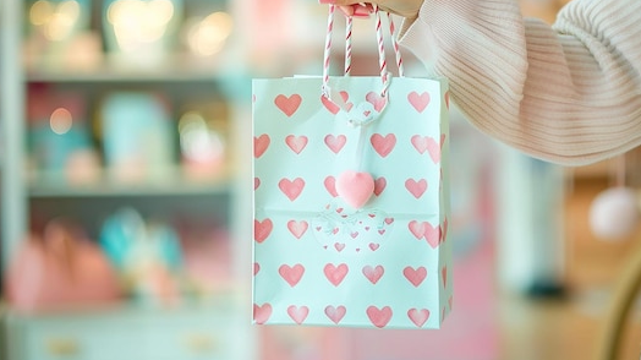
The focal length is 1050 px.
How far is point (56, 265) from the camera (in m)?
3.246
